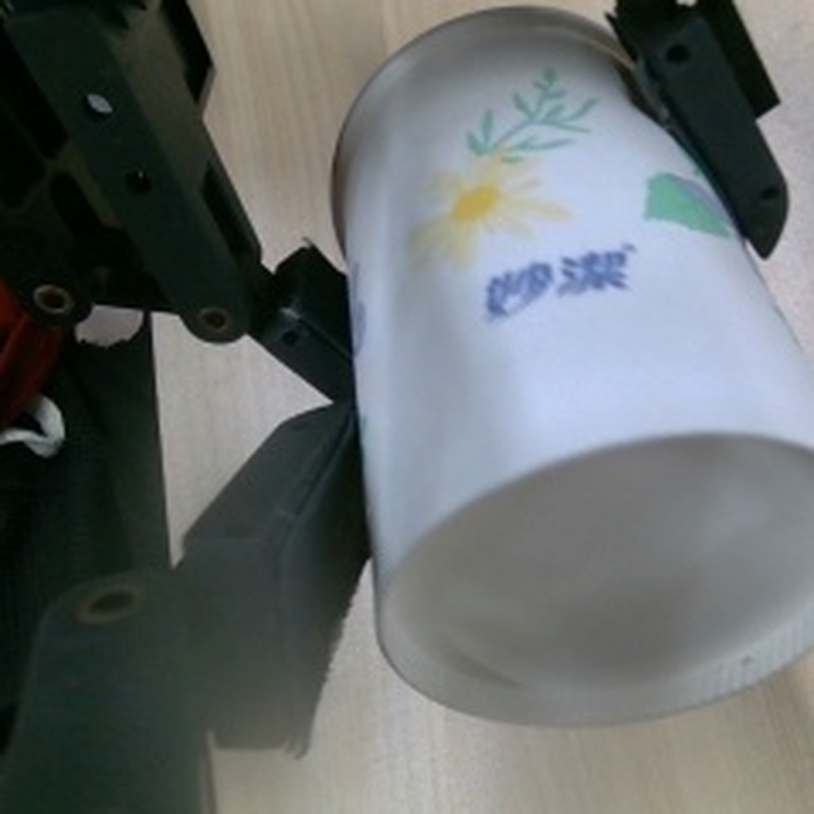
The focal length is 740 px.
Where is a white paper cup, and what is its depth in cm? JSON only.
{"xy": [632, 520], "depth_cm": 6.1}
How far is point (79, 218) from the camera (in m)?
0.101
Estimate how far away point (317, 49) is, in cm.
20.4
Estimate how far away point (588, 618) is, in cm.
6.9
